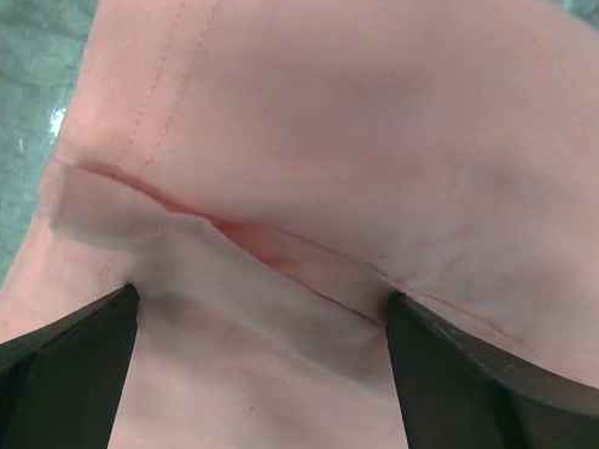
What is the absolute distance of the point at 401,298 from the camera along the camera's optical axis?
0.138 meters

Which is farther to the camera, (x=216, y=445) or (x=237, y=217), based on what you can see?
(x=216, y=445)

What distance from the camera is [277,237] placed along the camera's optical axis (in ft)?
0.460

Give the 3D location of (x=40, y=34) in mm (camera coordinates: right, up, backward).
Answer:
(-67, 49, -121)

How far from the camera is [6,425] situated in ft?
0.249

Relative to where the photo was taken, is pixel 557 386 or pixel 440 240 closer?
pixel 557 386

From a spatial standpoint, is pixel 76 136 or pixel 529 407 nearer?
pixel 529 407

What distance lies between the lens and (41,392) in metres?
0.088

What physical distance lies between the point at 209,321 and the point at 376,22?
0.329 feet

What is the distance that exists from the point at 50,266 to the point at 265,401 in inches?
3.40

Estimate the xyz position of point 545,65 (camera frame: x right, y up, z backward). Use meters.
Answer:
(0.064, 0.041, -0.127)

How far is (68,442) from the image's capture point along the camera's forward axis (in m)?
0.098

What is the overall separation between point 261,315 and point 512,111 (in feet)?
0.303

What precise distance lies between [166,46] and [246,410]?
0.405 feet

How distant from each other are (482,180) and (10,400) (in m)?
0.126

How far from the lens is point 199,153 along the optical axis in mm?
131

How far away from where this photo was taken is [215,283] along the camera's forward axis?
14.1 centimetres

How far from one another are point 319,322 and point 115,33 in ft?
0.327

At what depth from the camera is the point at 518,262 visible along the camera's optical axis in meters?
0.148

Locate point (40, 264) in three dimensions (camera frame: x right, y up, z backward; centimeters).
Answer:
(-8.2, -1.3, -14.6)

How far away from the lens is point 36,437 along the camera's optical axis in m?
0.085

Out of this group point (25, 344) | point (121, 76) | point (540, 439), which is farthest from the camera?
point (121, 76)

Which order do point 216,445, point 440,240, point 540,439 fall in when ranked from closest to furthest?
1. point 540,439
2. point 440,240
3. point 216,445
